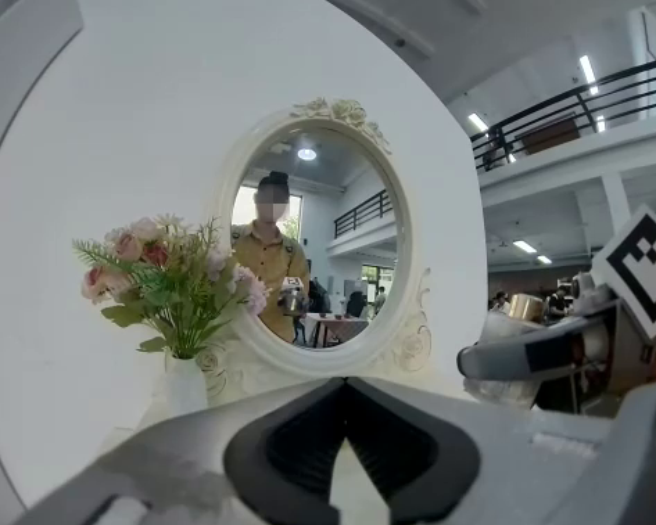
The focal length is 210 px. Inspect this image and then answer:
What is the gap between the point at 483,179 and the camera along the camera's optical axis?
207.6 centimetres

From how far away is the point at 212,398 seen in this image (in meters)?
0.32

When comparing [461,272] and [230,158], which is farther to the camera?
[461,272]

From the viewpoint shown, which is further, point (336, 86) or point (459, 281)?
point (459, 281)

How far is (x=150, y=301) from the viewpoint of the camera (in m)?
0.20

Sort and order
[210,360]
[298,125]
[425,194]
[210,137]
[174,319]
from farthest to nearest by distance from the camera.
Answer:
1. [425,194]
2. [298,125]
3. [210,137]
4. [210,360]
5. [174,319]

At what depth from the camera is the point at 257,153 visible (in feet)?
1.32

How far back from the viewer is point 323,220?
476 mm

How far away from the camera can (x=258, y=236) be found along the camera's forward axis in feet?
1.32

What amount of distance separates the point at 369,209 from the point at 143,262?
492mm

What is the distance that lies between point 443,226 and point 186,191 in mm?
720

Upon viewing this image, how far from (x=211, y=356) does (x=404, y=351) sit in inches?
17.94

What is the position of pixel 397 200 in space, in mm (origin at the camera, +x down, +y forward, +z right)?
(-181, 571, 198)

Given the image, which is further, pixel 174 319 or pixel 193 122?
pixel 193 122

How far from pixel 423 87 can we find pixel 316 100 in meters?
0.76

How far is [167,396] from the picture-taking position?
0.702 ft

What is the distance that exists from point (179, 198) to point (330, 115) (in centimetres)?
40.6

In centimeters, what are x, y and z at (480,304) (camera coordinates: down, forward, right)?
(17.7, 76.9, 65.8)

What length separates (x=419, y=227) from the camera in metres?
0.57

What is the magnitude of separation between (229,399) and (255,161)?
1.567 ft

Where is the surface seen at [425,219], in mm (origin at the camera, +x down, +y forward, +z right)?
(-133, 596, 295)

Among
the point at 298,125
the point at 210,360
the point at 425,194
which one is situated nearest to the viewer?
the point at 210,360

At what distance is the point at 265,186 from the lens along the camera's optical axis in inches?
16.35
